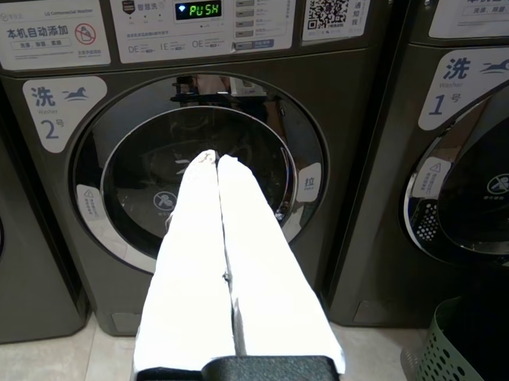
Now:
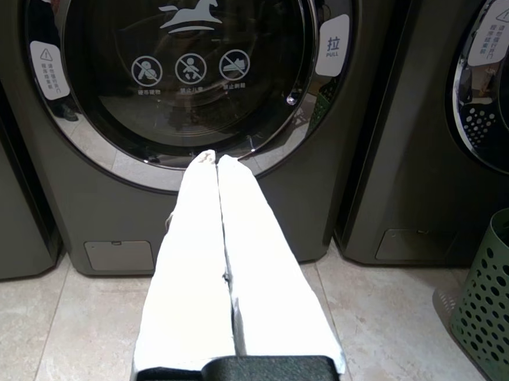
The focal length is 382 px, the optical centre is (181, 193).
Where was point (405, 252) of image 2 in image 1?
[377, 316]
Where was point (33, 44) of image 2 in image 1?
[79, 186]
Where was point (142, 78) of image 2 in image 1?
[162, 205]
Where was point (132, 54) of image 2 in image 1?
[154, 190]
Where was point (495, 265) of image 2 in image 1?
[438, 347]
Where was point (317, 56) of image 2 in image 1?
[296, 190]
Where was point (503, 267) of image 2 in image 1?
[443, 350]
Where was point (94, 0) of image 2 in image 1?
[126, 159]
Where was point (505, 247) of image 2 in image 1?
[444, 337]
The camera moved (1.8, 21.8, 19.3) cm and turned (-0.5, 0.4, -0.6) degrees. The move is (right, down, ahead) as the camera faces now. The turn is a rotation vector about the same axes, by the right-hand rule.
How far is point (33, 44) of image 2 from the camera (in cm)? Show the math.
In image 1: (79, 186)
Lens distortion: small
With the camera's turn undone = (79, 186) rotated by (0.5, -0.4, 0.6) degrees = (76, 182)
Parallax in y = 182 - 44 = 138 px
Pixels from centre = 182 - 193 = -11 px
Depth = (focal length * move down - pixels from centre * move ahead) / parallax = (382 * 21.8 - (-11) * 19.3) / 138 = (8327.6 - (-212.3)) / 138 = 8539.9 / 138 = 61.9 cm
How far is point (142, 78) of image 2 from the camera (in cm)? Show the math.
In image 1: (162, 205)
Lens distortion: small
With the camera's turn undone = (162, 205) rotated by (0.5, -0.4, 0.6) degrees = (159, 201)
Parallax in y = 201 - 78 = 123 px
Pixels from centre = 201 - 193 = 8 px
Depth = (focal length * move down - pixels from centre * move ahead) / parallax = (382 * 21.8 - 8 * 19.3) / 123 = (8327.6 - 154.4) / 123 = 8173.2 / 123 = 66.4 cm
